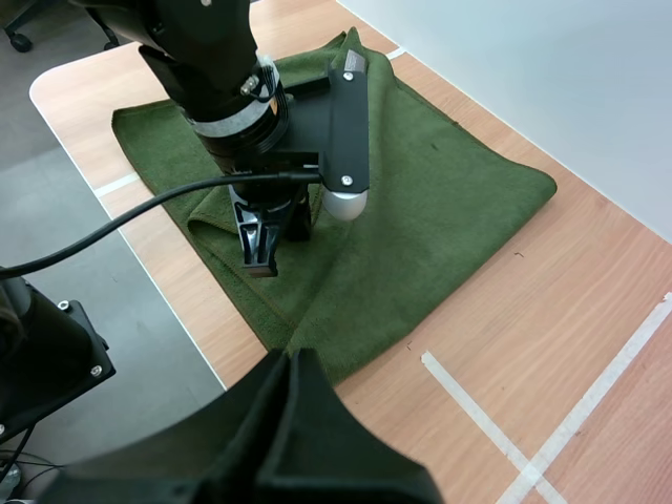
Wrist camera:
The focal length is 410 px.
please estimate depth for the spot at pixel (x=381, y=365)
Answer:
Roughly 340mm from the viewpoint.
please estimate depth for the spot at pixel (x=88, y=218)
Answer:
Roughly 1255mm from the viewpoint.
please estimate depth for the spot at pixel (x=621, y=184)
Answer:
Roughly 443mm from the viewpoint.
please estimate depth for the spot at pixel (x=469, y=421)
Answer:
Roughly 322mm from the viewpoint.
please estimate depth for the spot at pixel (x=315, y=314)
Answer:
Roughly 324mm from the viewpoint.
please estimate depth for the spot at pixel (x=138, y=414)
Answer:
Roughly 992mm from the viewpoint.
